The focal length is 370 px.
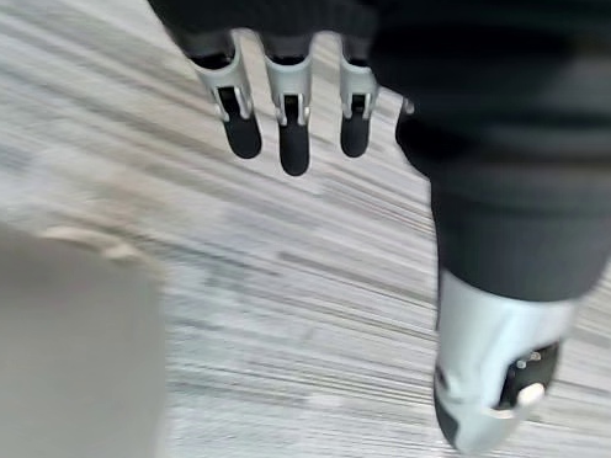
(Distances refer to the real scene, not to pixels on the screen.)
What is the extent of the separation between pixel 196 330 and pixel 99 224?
193mm

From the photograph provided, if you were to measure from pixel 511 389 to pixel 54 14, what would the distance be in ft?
2.14

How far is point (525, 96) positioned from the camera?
0.170ft

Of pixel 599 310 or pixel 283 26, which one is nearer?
pixel 283 26

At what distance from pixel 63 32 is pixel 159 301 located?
37.6cm

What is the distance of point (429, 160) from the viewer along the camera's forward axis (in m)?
0.07

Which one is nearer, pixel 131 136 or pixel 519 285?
pixel 519 285

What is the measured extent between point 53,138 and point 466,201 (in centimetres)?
56.8

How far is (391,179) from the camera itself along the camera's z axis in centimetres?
68.9

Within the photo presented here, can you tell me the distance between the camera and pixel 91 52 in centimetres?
52.4

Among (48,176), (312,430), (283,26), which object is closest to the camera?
(283,26)

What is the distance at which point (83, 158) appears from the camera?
1.673 ft

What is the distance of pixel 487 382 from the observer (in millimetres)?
82

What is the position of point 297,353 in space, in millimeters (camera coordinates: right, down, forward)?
(-13, 202, 603)

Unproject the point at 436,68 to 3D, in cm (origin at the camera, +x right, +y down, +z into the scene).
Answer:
(2.2, -2.7, 6.0)

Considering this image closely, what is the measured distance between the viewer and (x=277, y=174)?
0.61m

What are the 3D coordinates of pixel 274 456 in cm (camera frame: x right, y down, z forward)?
(-4.8, 35.2, 57.8)

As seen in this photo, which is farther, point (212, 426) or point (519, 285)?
point (212, 426)

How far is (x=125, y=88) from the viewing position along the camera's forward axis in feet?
1.75

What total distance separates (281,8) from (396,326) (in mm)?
635

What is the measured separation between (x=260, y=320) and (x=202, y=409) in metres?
0.14

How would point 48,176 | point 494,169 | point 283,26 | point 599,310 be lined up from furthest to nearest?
1. point 599,310
2. point 48,176
3. point 283,26
4. point 494,169

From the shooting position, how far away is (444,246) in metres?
0.08
